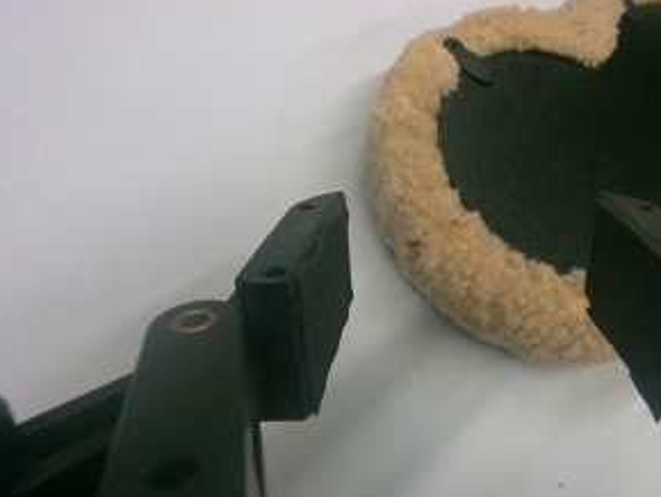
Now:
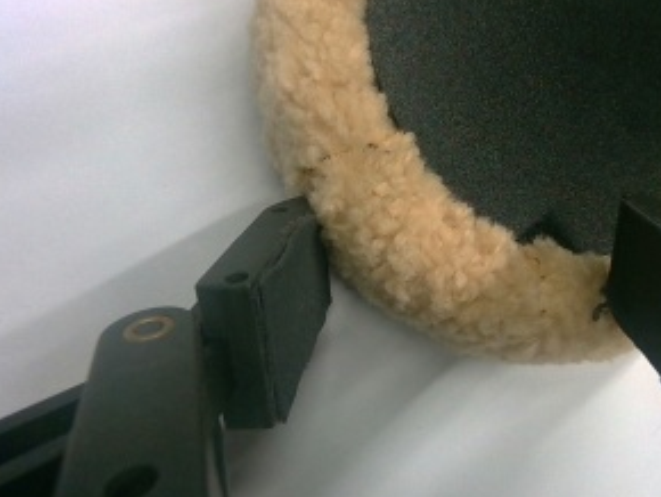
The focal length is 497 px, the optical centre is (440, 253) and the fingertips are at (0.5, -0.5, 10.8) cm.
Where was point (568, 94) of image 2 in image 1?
[581, 171]
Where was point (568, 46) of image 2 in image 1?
[577, 138]
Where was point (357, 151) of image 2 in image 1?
[445, 226]
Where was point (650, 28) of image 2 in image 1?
[640, 113]
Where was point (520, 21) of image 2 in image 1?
[540, 128]
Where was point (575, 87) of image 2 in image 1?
[586, 165]
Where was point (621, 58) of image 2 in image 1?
[618, 139]
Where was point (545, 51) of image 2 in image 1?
[561, 144]
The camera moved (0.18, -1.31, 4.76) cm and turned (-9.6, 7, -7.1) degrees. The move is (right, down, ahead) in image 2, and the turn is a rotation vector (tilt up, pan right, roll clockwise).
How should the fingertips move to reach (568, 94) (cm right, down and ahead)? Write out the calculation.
Same point in image 1: (581, 171)
Lens distortion: small
With the camera's turn undone = (581, 171) rotated by (9.6, -7, 7.1) degrees = (536, 101)
Parallax in x = 536 - 568 = -32 px
Pixels from centre = 536 - 440 = 96 px
Depth = (focal length * move right - pixels from centre * move ahead) / parallax = (497 * 0.18 - 96 * 4.76) / (-32) = (89.46 - 456.96) / (-32) = -367.5 / (-32) = 11.5 cm
Right of the camera = (x - centre x) * depth / focal length = (568 - 440) * 11.5 / 497 = 3.0 cm
Down from the camera = (y - centre y) * depth / focal length = (94 - 253) * 11.5 / 497 = -3.7 cm
Offset = (right, down, depth) - fingertips = (3.0, -3.7, 11.5) - (0.5, -0.5, 10.8) = (2.5, -3.2, 0.7) cm
Would the fingertips close on that exact spot? no
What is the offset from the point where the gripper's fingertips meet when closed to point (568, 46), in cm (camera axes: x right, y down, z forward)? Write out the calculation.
Same point in image 1: (577, 138)
Lens distortion: small
With the camera's turn undone = (577, 138) rotated by (9.6, -7, 7.1) degrees = (537, 66)
Parallax in x = 537 - 568 = -31 px
Pixels from centre = 537 - 440 = 97 px
Depth = (focal length * move right - pixels from centre * move ahead) / parallax = (497 * 0.18 - 97 * 4.76) / (-31) = (89.46 - 461.72) / (-31) = -372.26 / (-31) = 12.0 cm
Right of the camera = (x - centre x) * depth / focal length = (568 - 440) * 12.0 / 497 = 3.1 cm
Down from the camera = (y - centre y) * depth / focal length = (46 - 253) * 12.0 / 497 = -5.0 cm
Offset = (right, down, depth) - fingertips = (3.1, -5.0, 12.0) - (0.5, -0.5, 10.8) = (2.6, -4.5, 1.2) cm
Would the fingertips close on that exact spot? no
